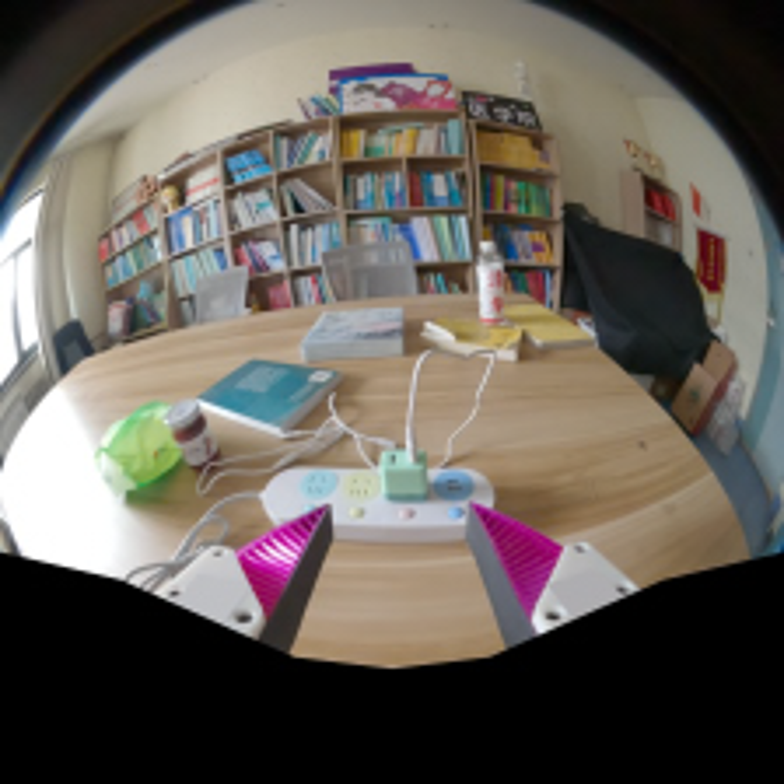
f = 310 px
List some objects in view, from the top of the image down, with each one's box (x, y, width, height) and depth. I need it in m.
1. wooden bookshelf: [158, 112, 406, 217], 1.453 m
2. wooden bookshelf: [469, 119, 95, 193], 1.409 m
3. gray mesh chair: [322, 242, 94, 59], 1.460 m
4. plastic drink bottle: [476, 242, 28, 84], 0.608 m
5. gray mesh chair: [196, 266, 52, 56], 1.751 m
6. yellow book: [504, 304, 91, 46], 0.655 m
7. gray book: [301, 308, 101, 52], 0.626 m
8. yellow book: [420, 318, 102, 42], 0.606 m
9. teal book: [200, 360, 143, 78], 0.491 m
10. white charging cable: [196, 392, 200, 102], 0.419 m
11. green charger: [378, 448, 49, 52], 0.256 m
12. white power strip: [154, 546, 112, 94], 0.068 m

